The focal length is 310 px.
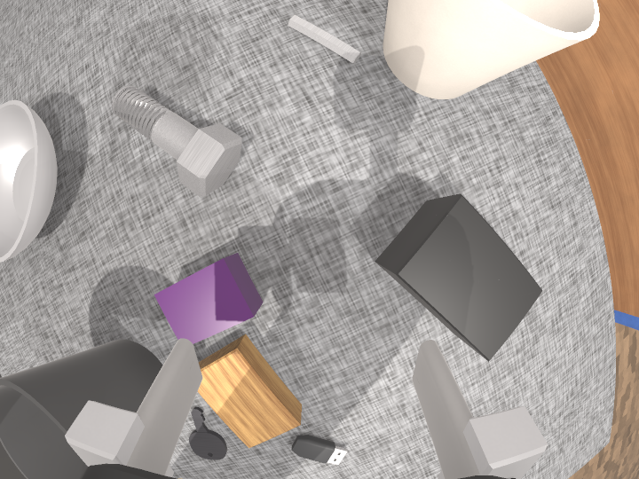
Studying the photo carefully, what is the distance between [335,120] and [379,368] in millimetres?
143

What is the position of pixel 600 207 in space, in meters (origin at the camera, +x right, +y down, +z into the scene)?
(0.459, -0.053, 0.350)

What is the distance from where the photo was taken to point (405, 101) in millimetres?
158

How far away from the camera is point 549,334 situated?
16.8cm

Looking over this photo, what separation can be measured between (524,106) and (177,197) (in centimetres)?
22.6

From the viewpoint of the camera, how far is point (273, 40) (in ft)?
0.506

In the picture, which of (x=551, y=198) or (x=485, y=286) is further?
(x=551, y=198)

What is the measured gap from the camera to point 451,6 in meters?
0.074

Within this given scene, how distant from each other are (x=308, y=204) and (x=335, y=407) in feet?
0.398

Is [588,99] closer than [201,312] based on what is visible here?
No

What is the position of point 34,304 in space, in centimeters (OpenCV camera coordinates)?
(-21.9, 5.0, 15.9)

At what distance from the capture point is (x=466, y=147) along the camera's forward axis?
160 millimetres

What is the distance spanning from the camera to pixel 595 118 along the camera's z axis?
0.292 meters

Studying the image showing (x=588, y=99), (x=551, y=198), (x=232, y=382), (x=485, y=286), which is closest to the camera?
(x=485, y=286)

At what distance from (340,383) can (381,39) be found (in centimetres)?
20.7

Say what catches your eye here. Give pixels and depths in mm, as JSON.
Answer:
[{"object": "key", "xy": [206, 439], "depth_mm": 163}, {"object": "cup", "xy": [63, 400], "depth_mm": 78}, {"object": "plug", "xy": [318, 449], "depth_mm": 159}, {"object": "bolt", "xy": [175, 136], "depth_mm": 132}, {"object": "block", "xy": [248, 393], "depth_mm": 141}, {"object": "box", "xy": [461, 273], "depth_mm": 120}]

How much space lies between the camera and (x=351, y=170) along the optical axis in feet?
0.523

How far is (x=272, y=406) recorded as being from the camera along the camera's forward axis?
5.59 inches
